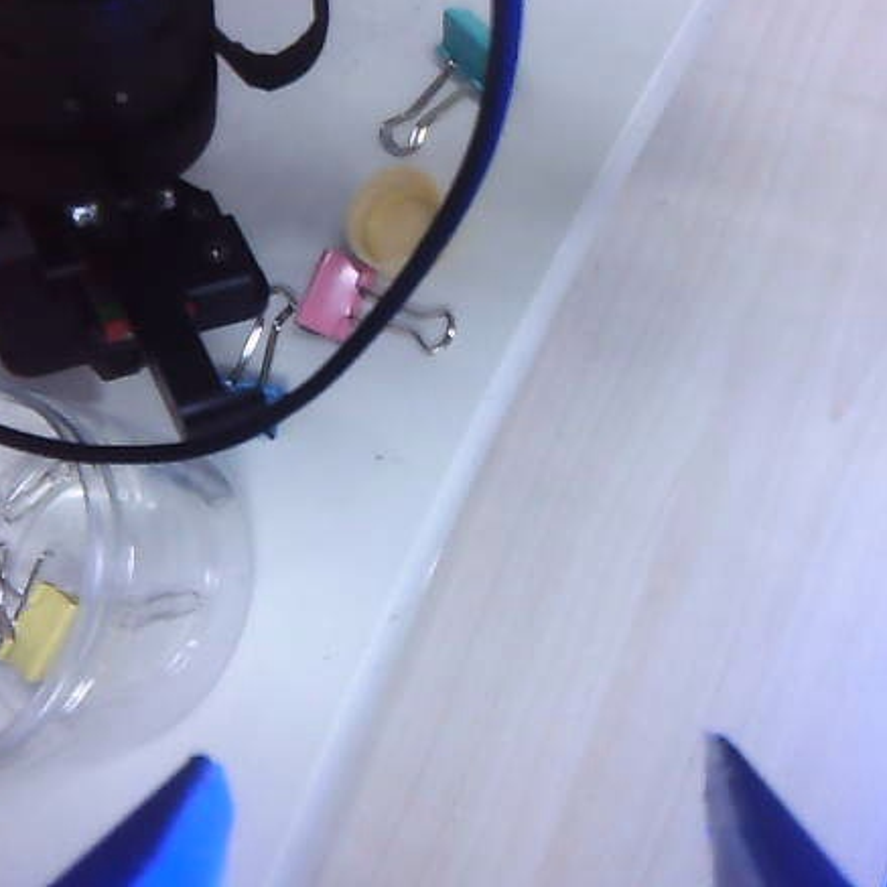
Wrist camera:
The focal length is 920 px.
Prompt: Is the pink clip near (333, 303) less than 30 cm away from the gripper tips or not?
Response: yes

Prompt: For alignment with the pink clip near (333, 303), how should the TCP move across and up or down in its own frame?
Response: left 6.0 cm, then down 3.2 cm

